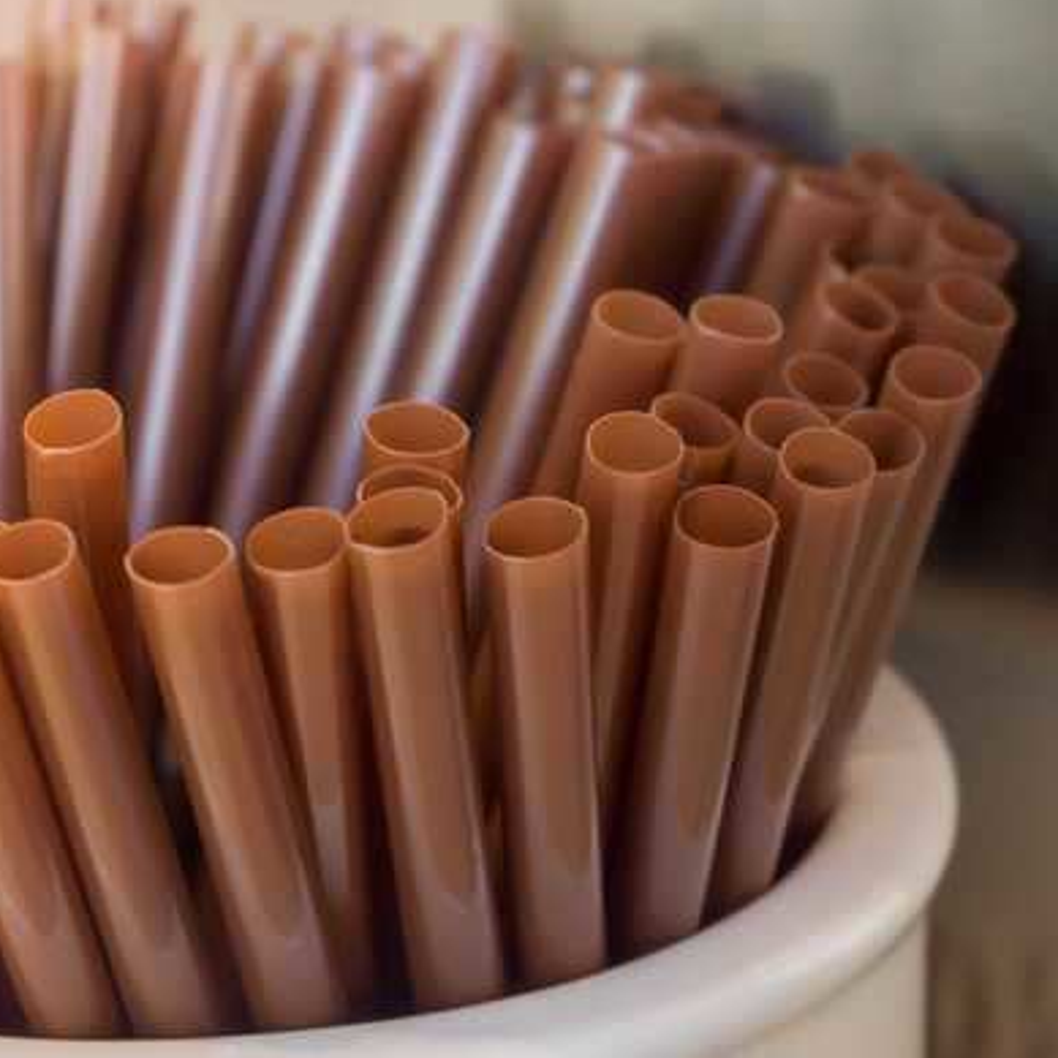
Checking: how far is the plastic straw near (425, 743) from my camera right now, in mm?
Around 218 mm
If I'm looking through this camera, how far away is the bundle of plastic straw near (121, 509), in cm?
Around 22.9 cm
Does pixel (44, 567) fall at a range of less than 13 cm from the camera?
No
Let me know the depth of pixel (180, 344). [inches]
Around 11.3 in
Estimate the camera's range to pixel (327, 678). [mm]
Around 217 mm
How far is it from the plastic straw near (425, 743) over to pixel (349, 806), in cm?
Around 1.0 cm
